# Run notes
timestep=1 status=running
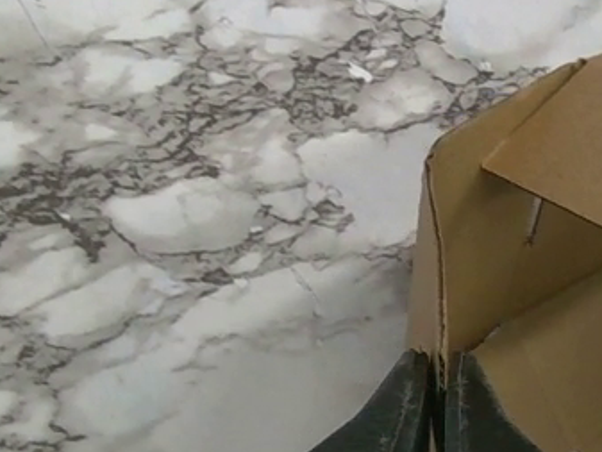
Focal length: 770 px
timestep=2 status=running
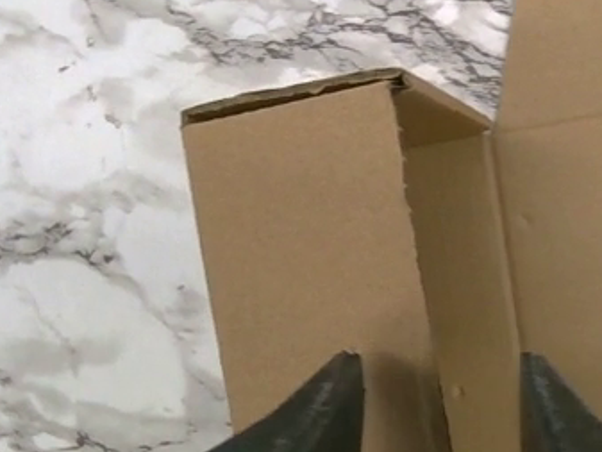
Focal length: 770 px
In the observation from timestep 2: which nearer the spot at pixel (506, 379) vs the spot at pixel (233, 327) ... the spot at pixel (233, 327)
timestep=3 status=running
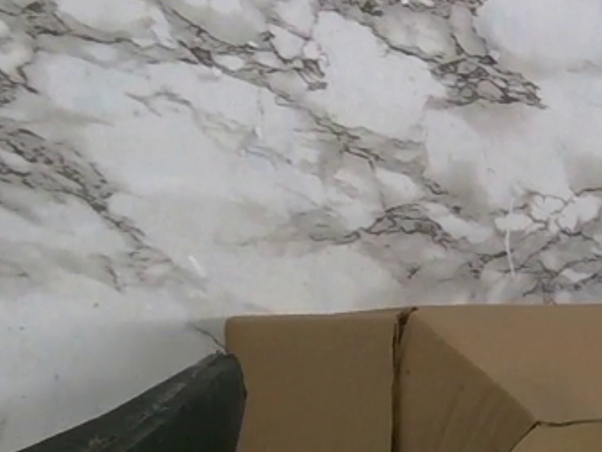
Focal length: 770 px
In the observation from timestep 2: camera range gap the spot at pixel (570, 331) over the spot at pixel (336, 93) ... 3.0 in
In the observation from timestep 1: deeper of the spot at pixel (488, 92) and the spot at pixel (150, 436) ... the spot at pixel (488, 92)
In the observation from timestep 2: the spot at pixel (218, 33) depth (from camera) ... 10.9 in
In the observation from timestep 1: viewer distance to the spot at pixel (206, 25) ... 10.3 in
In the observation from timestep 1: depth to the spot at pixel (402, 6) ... 11.5 in
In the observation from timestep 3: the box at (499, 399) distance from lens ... 6.5 in
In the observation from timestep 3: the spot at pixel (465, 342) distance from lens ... 7.1 in
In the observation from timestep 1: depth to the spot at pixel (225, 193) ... 9.3 in
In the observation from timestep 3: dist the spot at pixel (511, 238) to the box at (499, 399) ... 7.3 in
